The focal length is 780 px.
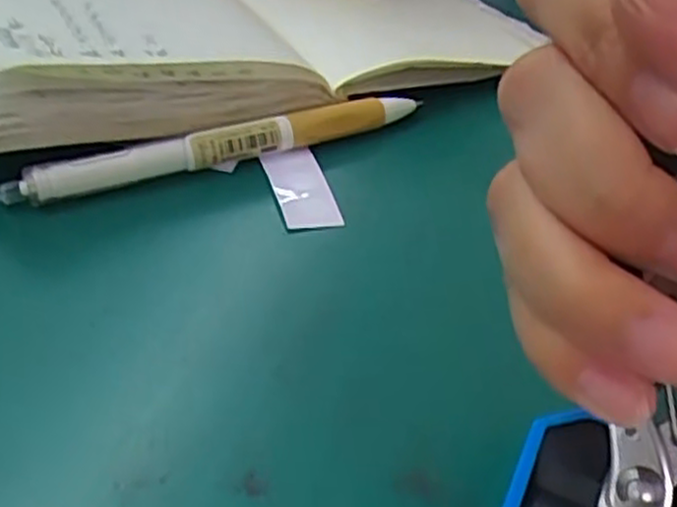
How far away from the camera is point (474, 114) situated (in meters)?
0.307

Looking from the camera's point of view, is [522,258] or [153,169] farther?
[153,169]

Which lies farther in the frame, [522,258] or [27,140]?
[27,140]

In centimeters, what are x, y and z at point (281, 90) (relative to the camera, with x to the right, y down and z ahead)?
(-1.9, -5.5, 26.4)

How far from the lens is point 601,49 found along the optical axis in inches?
4.89

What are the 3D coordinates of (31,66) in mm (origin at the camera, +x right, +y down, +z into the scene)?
(-85, -52, 216)

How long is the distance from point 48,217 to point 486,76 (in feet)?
0.573

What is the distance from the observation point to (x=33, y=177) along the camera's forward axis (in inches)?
8.85

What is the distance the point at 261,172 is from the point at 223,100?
2.6cm

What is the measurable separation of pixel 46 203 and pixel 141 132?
0.121ft

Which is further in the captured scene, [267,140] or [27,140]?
[267,140]

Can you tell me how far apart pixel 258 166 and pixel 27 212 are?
7.3 cm

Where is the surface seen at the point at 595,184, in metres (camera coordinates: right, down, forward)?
(0.040, -0.011, 0.122)

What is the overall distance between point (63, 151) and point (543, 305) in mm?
161

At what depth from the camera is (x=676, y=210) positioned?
12.1cm

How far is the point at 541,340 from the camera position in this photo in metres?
0.132

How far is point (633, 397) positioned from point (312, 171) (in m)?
0.155

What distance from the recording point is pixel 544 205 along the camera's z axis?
0.429ft

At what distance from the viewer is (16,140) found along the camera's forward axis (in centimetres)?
22.6

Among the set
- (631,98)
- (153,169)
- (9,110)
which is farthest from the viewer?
(153,169)

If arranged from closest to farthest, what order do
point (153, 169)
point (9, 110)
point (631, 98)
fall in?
point (631, 98) < point (9, 110) < point (153, 169)

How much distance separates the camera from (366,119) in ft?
0.904

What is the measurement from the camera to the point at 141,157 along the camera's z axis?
0.240m
